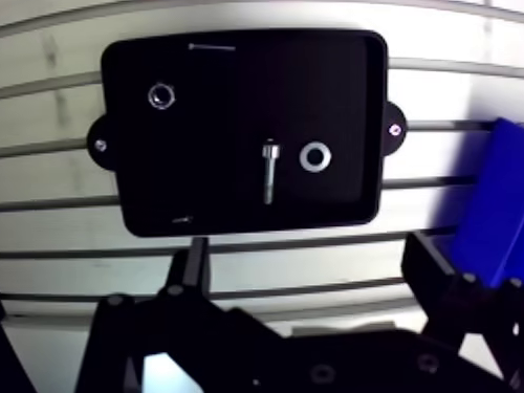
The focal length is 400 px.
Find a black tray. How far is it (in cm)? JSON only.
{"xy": [215, 125], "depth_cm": 28.7}
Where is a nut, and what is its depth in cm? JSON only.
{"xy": [160, 96], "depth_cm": 27.3}
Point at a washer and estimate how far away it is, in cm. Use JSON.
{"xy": [313, 157], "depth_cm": 29.9}
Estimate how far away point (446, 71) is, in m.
0.277
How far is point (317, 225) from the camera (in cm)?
31.1
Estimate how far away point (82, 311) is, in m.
0.364
